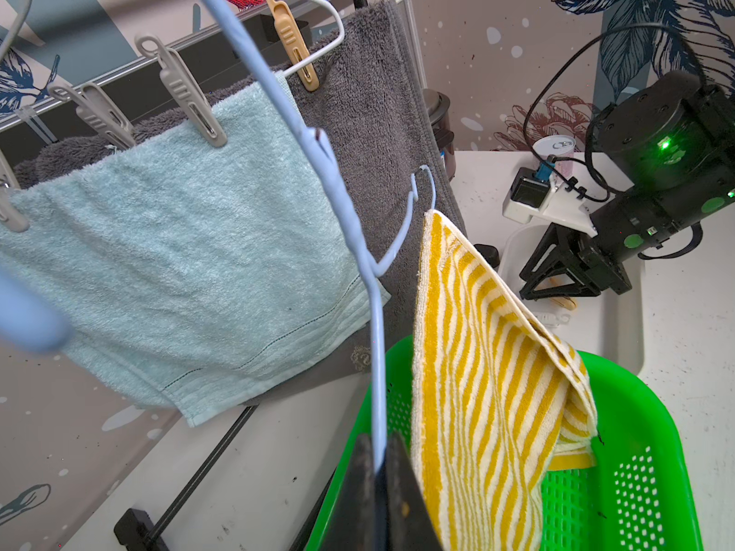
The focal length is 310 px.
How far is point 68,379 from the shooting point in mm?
469

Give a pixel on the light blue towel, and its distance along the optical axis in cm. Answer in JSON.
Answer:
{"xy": [186, 267], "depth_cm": 27.6}

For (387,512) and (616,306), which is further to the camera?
(616,306)

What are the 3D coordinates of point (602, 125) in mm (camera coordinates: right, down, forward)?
(210, -126, 267)

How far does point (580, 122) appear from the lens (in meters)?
0.67

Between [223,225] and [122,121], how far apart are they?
109 mm

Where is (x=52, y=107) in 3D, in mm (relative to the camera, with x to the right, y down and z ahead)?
(-355, -178, 357)

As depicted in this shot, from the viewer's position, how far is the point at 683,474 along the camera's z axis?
21.9cm

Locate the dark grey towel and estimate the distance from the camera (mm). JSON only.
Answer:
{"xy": [368, 120], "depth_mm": 278}

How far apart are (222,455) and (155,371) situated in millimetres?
187

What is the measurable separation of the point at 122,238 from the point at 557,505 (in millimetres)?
450

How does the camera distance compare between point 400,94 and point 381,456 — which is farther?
point 400,94

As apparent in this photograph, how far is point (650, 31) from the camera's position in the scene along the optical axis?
0.51 metres

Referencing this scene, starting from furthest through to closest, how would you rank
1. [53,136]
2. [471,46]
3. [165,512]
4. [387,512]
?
[471,46] → [165,512] → [53,136] → [387,512]

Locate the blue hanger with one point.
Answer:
(330, 176)

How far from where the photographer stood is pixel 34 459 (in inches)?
18.11

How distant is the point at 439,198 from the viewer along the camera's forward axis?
34.3 centimetres

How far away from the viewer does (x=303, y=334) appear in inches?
14.38

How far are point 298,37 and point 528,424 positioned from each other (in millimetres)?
318

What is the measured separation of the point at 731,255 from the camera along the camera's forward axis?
40.5 centimetres
